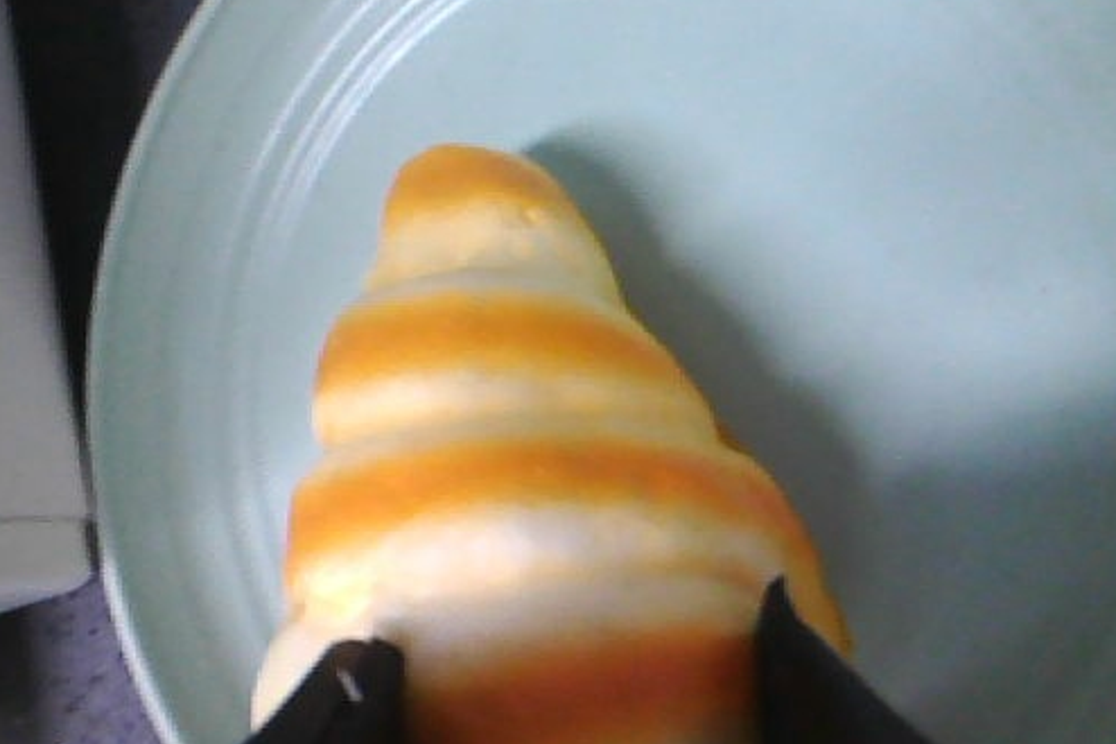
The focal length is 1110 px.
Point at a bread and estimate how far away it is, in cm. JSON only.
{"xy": [529, 509], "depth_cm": 11.4}
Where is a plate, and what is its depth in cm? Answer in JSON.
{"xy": [927, 170], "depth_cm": 16.3}
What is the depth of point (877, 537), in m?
0.163
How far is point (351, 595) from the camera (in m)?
0.119
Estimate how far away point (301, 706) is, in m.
0.097
